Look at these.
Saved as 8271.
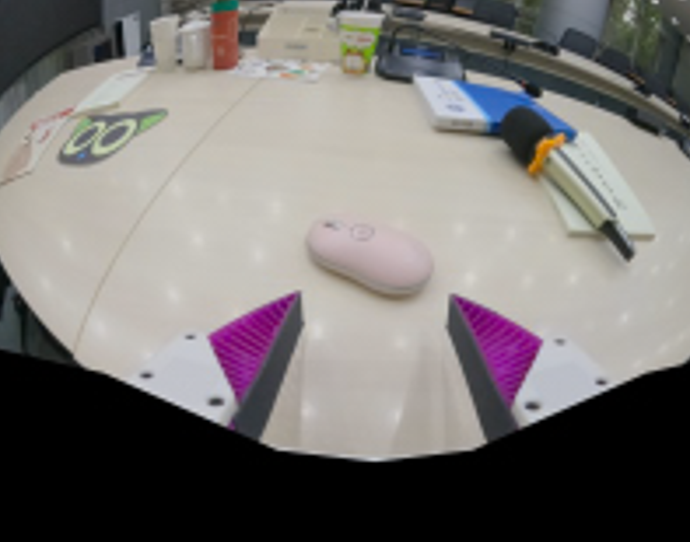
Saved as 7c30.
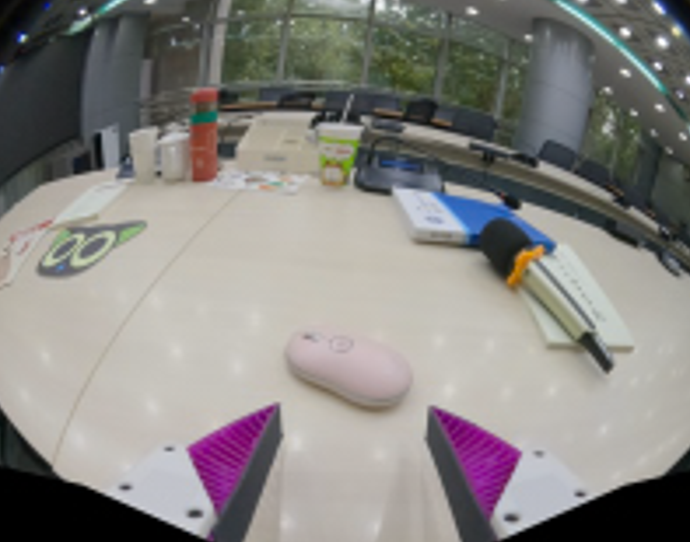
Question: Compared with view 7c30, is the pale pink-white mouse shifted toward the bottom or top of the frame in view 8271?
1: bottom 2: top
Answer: 2: top

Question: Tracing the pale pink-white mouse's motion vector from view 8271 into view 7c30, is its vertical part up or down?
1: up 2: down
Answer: 2: down

